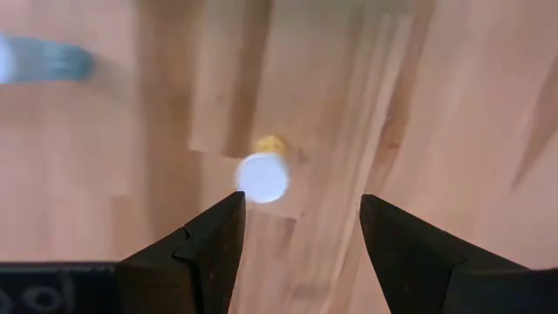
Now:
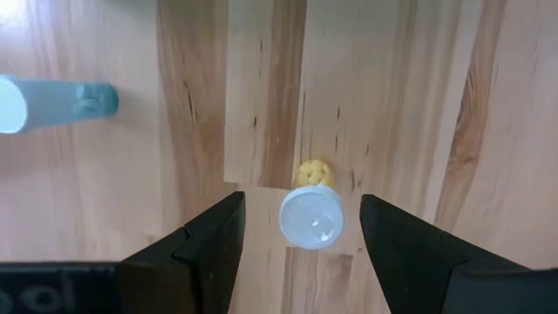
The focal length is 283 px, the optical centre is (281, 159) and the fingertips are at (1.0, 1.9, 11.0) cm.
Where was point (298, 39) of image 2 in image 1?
[265, 32]
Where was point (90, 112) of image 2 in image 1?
[64, 73]
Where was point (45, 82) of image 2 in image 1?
[27, 39]
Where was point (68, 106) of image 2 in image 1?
[46, 66]
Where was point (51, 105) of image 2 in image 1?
[32, 62]
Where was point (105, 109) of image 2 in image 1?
[78, 72]
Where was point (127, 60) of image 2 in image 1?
[104, 28]
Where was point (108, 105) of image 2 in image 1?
[82, 68]
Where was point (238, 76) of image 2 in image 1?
[208, 57]
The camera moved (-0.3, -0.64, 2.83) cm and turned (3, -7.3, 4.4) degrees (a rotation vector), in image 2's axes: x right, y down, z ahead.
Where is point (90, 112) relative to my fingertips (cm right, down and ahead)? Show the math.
Same point in image 1: (64, 73)
Lens distortion: small
Corrected for the turn = (64, 73) rotated by (-3, 7.3, -4.4) degrees = (114, 109)
Parallax in x = 114 - 90 = 24 px
Pixels from centre = 114 - 281 = -167 px
Depth = (focal length * move right - pixels from centre * move ahead) / parallax = (283 * (-0.3) - (-167) * 2.83) / 24 = (-84.9 - (-472.61)) / 24 = 387.71 / 24 = 16.2 cm
Right of the camera: about -11.1 cm
Down from the camera: about -2.7 cm
Offset = (right, down, depth) - fingertips = (-11.1, -2.7, 16.2) - (1.0, 1.9, 11.0) = (-12.1, -4.6, 5.2) cm
Would closing now pinch that exact spot? no
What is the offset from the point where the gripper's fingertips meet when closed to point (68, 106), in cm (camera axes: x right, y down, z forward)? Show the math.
Same point in image 1: (46, 66)
Lens distortion: small
Corrected for the turn = (46, 66) rotated by (-3, 7.3, -4.4) degrees = (99, 105)
Parallax in x = 99 - 68 = 31 px
Pixels from centre = 99 - 281 = -182 px
Depth = (focal length * move right - pixels from centre * move ahead) / parallax = (283 * (-0.3) - (-182) * 2.83) / 31 = (-84.9 - (-515.06)) / 31 = 430.16 / 31 = 13.9 cm
Right of the camera = (x - centre x) * depth / focal length = (68 - 281) * 13.9 / 283 = -10.5 cm
Down from the camera = (y - centre y) * depth / focal length = (106 - 159) * 13.9 / 283 = -2.6 cm
Offset = (right, down, depth) - fingertips = (-10.5, -2.6, 13.9) - (1.0, 1.9, 11.0) = (-11.5, -4.5, 2.9) cm
Would closing now pinch that exact spot? no
